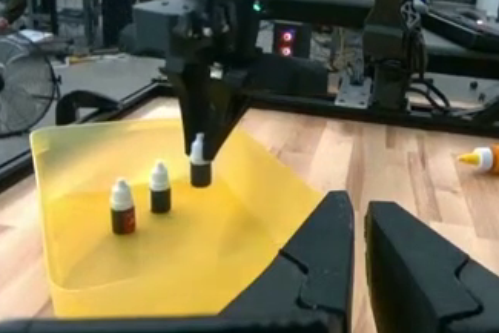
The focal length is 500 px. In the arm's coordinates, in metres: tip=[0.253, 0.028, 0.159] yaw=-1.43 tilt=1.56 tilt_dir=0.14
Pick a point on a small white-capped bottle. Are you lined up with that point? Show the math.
Small white-capped bottle: at (200, 168)
Where the gripper would land if it went straight down: below the image
Error right in the image ≈ -0.104 m
Error up in the image ≈ 0.300 m
Image right, in the arm's axes = (cos(yaw), sin(yaw)) = (cos(-1.43), sin(-1.43)) = (0.140, -0.990)
Image up, in the arm's axes = (-sin(yaw), cos(yaw)) = (0.990, 0.140)
Move = error right * image right + error up * image up = -0.104 * (0.140, -0.990) + 0.300 * (0.990, 0.140) = (0.282, 0.145) m
Target = tip + move = (0.253, 0.028) + (0.282, 0.145) = (0.535, 0.173) m
Length of the move = sqrt(0.282^2 + 0.145^2) = 0.317 m
Lined up (within 0.02 m)? 0.317 >= 0.02, so no
